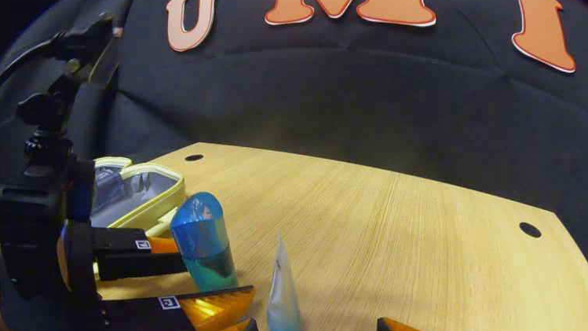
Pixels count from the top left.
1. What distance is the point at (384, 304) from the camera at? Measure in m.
~0.214 metres.
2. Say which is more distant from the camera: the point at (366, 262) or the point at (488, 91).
The point at (488, 91).
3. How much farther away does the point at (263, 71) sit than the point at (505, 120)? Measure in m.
~0.210 metres.
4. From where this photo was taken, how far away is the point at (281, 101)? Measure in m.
~0.602 metres.
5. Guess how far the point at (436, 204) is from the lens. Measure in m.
~0.418 metres.
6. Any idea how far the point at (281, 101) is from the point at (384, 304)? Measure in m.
~0.534 metres.
